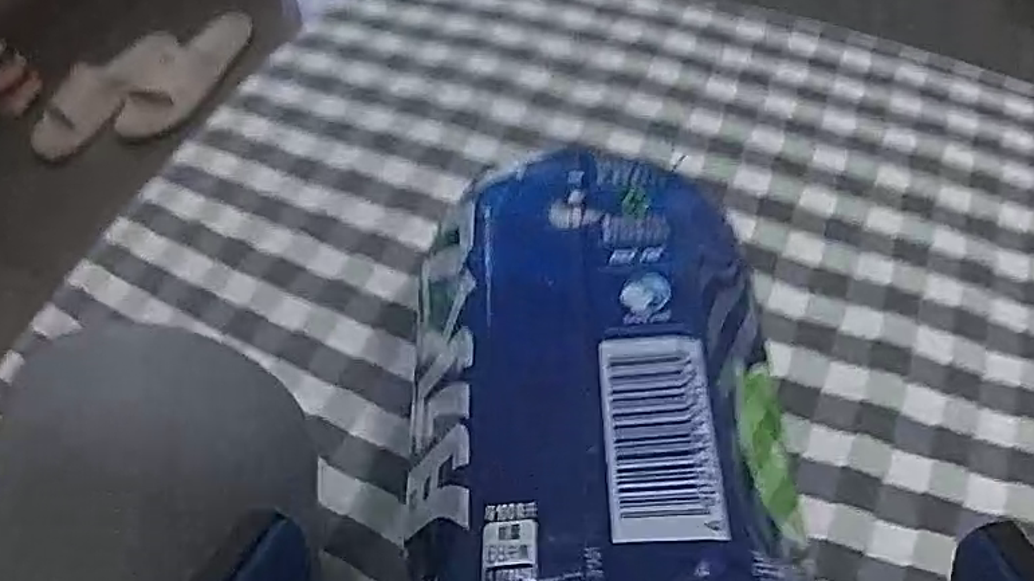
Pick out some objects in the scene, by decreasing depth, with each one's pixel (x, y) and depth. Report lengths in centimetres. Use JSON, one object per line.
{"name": "slipper", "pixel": [161, 98], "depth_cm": 103.3}
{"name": "slipper", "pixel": [89, 97], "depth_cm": 101.9}

